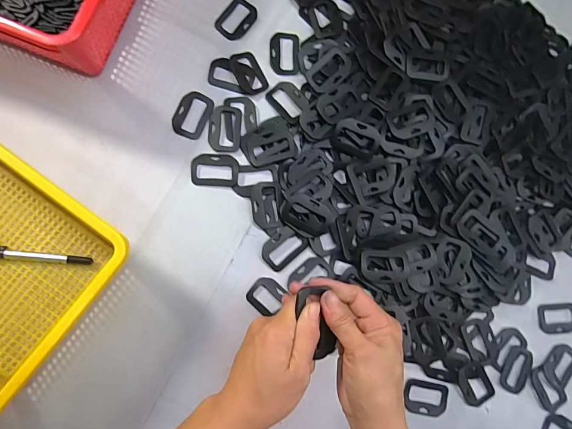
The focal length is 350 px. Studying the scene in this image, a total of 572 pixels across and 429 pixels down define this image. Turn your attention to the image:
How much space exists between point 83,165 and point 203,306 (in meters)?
0.23

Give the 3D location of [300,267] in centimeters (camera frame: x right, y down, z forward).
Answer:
(1.9, 6.9, 46.5)

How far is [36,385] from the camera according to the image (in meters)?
0.40

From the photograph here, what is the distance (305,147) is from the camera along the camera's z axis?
1.561 feet

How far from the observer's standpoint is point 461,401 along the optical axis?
0.48 meters

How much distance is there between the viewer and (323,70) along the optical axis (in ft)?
1.57

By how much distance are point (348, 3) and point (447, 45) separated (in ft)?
0.49

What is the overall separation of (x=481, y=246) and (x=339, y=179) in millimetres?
203

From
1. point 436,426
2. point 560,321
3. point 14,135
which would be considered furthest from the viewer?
point 560,321

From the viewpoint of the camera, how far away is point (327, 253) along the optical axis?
0.47m

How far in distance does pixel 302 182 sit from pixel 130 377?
0.32 metres

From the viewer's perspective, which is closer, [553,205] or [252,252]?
[252,252]

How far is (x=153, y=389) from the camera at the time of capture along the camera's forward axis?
16.74 inches

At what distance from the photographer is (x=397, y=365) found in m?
0.28

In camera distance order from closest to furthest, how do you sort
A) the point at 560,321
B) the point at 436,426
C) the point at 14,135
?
the point at 14,135
the point at 436,426
the point at 560,321

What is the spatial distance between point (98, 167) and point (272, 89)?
0.815ft

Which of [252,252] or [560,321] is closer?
[252,252]

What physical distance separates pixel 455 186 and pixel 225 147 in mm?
309

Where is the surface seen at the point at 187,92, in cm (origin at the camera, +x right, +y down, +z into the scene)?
(-13.1, -16.1, 45.9)

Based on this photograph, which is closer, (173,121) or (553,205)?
(173,121)

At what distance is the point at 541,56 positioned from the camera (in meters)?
0.53

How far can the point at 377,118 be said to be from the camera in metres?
0.48

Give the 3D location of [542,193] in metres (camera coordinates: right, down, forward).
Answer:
(0.363, -0.031, 0.511)
